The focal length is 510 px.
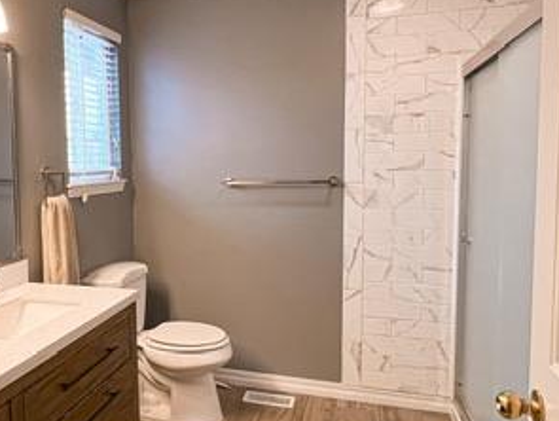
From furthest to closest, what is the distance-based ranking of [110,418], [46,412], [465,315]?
[465,315], [110,418], [46,412]

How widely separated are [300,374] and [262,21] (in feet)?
6.47

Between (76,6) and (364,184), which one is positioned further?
(364,184)

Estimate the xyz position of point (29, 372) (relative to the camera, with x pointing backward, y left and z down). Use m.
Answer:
(-1.21, 0.64, 0.41)

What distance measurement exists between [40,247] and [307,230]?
1.42 metres

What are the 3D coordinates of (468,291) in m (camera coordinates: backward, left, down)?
(-2.50, -0.81, 0.36)

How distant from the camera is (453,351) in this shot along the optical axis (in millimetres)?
2798

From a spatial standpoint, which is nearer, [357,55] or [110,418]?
[110,418]

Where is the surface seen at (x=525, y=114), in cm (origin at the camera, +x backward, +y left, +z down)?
(-177, -74, -30)

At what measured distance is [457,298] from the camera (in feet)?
8.91

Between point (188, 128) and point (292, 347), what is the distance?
1.39 meters

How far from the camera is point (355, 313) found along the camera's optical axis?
9.47 ft

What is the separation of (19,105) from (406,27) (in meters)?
1.90

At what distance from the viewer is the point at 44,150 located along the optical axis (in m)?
2.10

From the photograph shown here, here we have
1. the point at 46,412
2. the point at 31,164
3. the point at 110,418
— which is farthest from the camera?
the point at 31,164

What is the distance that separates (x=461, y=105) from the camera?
2647mm

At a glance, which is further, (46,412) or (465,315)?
(465,315)

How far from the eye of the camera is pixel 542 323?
1.00 meters

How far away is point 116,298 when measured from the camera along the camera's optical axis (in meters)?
1.75

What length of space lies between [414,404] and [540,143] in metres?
2.22

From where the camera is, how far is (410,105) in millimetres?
2728

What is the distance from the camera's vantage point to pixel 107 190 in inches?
105

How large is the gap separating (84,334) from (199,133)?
1.63 m
